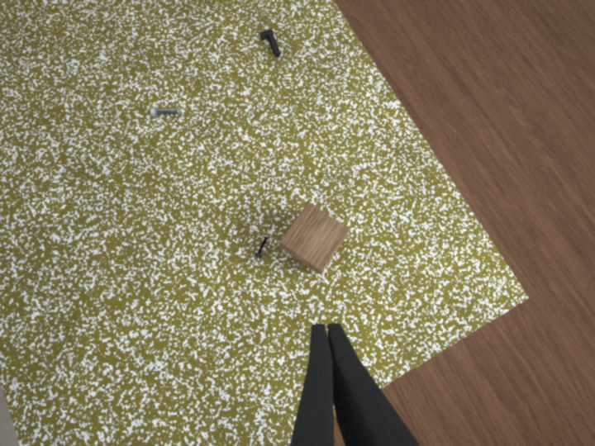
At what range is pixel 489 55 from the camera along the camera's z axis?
146.3 centimetres

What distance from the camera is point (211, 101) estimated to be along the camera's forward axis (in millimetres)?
348

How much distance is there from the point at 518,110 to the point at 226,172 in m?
1.659

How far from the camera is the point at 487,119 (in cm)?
139.1

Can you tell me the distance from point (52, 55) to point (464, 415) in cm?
157.1

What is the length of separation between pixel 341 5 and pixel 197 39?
1.499 meters

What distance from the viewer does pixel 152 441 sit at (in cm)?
27.6

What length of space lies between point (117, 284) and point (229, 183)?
0.159 m

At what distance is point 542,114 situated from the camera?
4.604 feet

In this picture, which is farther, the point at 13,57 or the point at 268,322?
the point at 13,57

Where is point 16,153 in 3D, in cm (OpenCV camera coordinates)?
(-32.2, -8.0, 32.9)

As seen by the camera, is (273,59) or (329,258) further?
(273,59)

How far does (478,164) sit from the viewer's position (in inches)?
52.89

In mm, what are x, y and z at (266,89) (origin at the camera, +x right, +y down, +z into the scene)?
(-38, -164, 353)

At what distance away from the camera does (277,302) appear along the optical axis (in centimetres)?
30.3

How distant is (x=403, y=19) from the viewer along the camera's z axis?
4.903ft

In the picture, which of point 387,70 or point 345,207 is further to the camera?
point 387,70
